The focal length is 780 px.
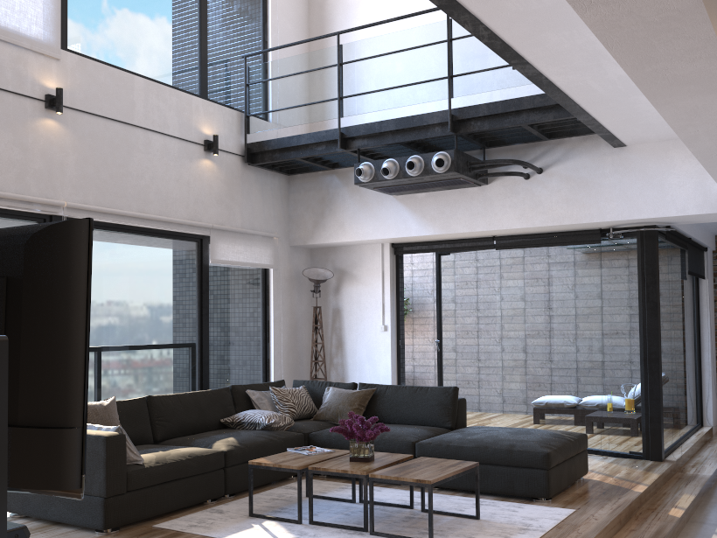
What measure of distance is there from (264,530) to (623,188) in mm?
4033

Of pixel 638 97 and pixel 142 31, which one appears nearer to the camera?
pixel 638 97

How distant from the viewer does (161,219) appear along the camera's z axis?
21.6 feet

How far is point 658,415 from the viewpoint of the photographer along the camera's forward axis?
6700mm

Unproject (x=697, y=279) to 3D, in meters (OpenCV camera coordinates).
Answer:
(3.92, 0.12, 9.03)

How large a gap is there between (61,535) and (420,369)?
24.1 ft

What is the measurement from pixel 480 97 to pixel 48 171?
160 inches

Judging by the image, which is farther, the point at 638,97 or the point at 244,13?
the point at 244,13

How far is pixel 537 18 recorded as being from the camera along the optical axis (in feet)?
12.3

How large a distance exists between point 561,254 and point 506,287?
2.38 feet

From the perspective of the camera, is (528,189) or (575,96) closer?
(575,96)

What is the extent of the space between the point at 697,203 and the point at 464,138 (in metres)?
1.94

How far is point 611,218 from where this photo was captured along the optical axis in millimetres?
6512

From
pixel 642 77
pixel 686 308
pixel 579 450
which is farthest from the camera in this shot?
pixel 686 308

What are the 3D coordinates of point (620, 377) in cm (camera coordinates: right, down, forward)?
(237, 98, 701)

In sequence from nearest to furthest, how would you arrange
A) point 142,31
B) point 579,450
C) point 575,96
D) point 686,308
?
point 575,96 → point 579,450 → point 142,31 → point 686,308

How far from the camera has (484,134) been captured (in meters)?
6.77

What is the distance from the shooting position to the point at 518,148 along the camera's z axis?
22.9 ft

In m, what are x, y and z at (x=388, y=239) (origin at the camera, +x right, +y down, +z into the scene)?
(0.30, -0.29, 7.69)

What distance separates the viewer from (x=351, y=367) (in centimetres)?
820

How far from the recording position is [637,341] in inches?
272

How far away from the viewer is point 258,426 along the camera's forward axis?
6.14m

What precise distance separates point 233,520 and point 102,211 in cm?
268
